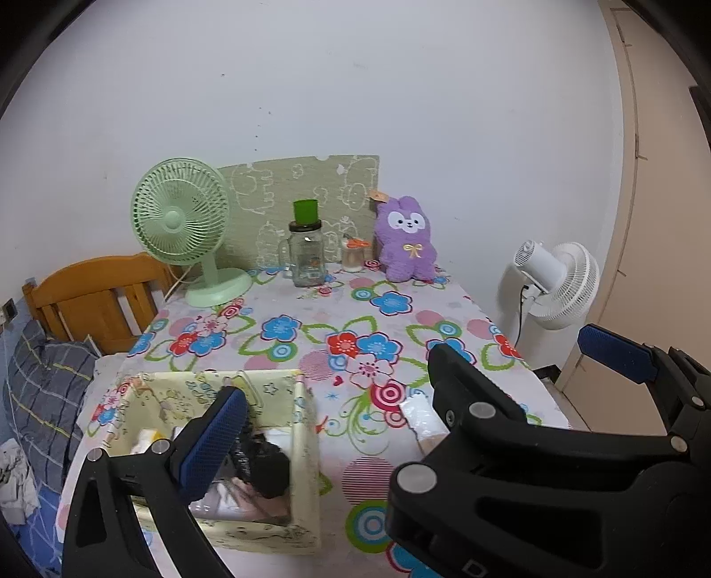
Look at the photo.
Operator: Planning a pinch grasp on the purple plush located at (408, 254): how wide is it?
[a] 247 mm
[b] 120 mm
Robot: [b] 120 mm
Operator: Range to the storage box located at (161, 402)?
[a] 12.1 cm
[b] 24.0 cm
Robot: [b] 24.0 cm
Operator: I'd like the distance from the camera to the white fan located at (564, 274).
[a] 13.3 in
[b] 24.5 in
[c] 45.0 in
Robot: [b] 24.5 in
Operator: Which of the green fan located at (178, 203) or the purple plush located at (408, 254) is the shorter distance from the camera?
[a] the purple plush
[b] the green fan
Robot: [b] the green fan
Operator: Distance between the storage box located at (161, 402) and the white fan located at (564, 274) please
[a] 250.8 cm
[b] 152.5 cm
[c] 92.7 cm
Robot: [c] 92.7 cm
